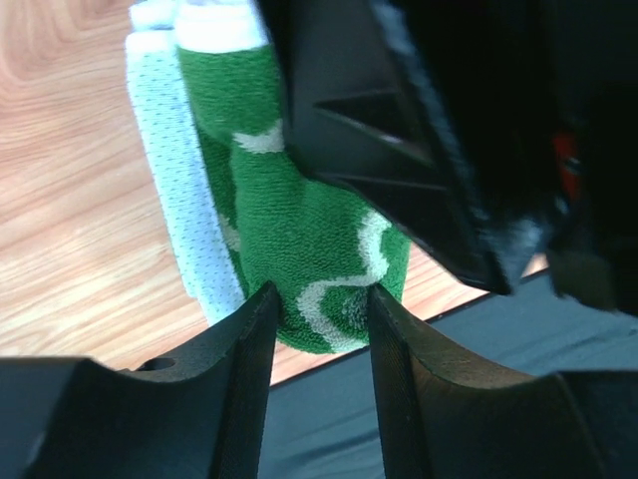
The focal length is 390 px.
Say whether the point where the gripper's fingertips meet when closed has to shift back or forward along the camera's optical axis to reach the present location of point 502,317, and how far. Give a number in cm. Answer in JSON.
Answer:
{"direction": "forward", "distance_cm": 4.6}

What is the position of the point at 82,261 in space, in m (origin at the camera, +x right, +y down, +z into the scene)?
(-0.100, 0.008, 0.158)

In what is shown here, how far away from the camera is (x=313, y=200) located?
0.116 m

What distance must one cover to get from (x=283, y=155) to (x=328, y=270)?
3.9 cm

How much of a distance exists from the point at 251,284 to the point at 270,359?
0.092ft

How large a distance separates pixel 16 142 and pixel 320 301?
4.74 inches

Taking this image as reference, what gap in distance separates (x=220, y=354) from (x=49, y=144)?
111 mm

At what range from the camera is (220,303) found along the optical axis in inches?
5.86

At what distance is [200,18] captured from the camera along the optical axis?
85 mm

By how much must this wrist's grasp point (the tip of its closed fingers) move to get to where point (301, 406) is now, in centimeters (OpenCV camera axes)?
(-1.2, 6.7, 5.7)

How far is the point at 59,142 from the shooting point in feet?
0.448

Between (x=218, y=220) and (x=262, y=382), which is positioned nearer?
(x=262, y=382)

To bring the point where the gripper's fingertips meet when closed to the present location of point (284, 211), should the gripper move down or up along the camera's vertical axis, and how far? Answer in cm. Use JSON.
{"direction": "up", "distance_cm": 3.0}

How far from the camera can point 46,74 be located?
0.416 ft

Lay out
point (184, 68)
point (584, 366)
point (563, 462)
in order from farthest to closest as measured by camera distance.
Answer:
point (584, 366) → point (184, 68) → point (563, 462)

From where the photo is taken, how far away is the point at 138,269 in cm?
16.3

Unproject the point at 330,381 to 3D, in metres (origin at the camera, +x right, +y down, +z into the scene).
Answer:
(0.002, 0.072, 0.201)

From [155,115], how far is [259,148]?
4.0cm

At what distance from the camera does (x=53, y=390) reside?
3.2 cm

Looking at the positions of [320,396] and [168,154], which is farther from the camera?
[320,396]

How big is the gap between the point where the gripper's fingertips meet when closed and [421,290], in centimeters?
5.8

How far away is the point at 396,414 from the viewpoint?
0.091 m

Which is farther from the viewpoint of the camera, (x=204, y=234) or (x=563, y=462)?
(x=204, y=234)

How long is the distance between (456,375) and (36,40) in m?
0.155

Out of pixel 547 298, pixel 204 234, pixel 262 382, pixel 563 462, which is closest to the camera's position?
pixel 563 462

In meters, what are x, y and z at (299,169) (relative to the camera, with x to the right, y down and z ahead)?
(-0.008, -0.021, 0.113)

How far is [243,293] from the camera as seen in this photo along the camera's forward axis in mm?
150
